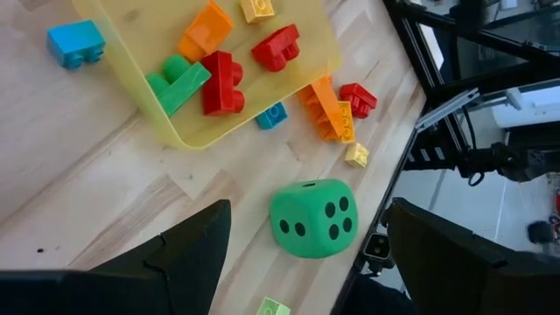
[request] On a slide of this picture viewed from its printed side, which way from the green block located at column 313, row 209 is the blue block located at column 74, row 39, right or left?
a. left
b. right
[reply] a.
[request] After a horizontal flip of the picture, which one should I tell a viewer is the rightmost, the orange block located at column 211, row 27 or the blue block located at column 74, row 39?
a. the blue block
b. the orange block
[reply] a.
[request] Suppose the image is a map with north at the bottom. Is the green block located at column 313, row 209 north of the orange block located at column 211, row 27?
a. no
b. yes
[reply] b.
